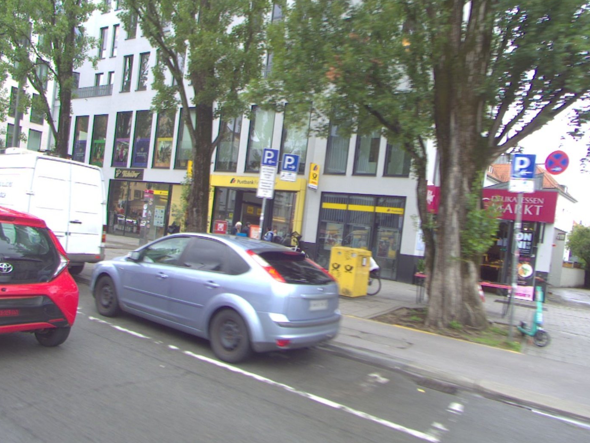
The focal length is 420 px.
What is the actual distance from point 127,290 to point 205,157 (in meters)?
7.57

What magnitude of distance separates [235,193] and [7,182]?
1418cm

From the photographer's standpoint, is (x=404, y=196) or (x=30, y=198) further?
(x=404, y=196)

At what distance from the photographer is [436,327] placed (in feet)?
27.9

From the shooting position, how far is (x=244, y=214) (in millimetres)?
25283

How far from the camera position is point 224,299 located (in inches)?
196

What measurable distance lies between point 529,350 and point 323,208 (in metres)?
13.3

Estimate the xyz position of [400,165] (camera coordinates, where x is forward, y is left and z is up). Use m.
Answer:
(20.08, -5.00, 2.55)

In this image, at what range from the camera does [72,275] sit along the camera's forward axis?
433cm

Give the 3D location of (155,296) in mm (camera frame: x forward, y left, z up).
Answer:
(5716, 1901, -982)

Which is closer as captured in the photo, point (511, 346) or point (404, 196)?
point (511, 346)

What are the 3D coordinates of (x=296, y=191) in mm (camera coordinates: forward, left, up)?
(21321, -89, 1448)

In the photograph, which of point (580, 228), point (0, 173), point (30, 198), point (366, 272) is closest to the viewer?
point (30, 198)

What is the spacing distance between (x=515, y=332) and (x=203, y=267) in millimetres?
6790

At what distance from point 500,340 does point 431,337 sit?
1.49 metres

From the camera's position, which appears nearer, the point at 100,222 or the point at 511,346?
the point at 511,346

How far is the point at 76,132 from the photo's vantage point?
102ft

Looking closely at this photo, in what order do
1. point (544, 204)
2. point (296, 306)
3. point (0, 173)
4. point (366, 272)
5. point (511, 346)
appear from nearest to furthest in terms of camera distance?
point (296, 306) < point (511, 346) < point (0, 173) < point (366, 272) < point (544, 204)

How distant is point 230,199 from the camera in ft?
83.4

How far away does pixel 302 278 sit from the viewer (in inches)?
218

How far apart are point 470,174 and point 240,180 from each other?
15447 mm

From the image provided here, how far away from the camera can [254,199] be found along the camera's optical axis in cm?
2483

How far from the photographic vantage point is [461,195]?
8635mm
